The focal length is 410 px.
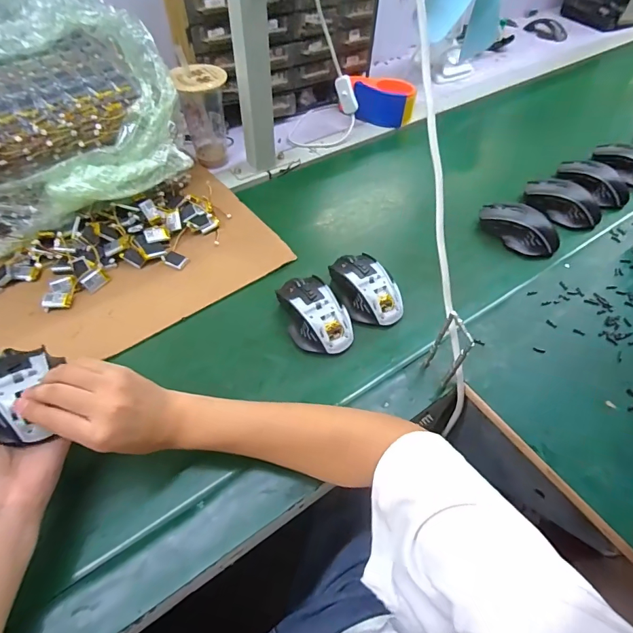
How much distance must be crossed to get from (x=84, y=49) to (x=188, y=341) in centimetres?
46.3

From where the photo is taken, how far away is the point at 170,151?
0.557m

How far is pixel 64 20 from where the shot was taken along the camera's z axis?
1.818 ft

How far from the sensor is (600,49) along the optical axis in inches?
46.12

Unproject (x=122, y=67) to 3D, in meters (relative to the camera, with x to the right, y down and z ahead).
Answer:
(-0.264, -0.338, 0.551)

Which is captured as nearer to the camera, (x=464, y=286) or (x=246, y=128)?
(x=464, y=286)

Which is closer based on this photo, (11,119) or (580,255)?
(11,119)

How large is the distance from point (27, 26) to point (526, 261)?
0.781 m

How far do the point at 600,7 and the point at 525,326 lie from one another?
1242mm

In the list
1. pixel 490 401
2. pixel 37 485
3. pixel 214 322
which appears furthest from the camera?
pixel 214 322

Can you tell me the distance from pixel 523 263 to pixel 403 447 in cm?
37.7

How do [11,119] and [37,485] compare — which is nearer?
[37,485]

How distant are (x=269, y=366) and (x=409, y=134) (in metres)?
0.576

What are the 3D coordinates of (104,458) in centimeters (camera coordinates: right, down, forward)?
(-20.9, 13.9, 39.8)

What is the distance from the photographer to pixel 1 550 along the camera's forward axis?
0.967ft

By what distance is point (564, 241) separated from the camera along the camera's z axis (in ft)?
1.990

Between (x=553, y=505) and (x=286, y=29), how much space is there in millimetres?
791

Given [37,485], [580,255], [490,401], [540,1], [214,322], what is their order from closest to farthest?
[37,485] < [490,401] < [214,322] < [580,255] < [540,1]

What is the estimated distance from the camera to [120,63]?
1.825 feet

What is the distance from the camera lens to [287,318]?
0.500 metres

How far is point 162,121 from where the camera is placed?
528mm

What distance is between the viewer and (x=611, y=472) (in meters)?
0.392

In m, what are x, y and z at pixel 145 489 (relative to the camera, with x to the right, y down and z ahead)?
(-0.163, 0.165, 0.388)
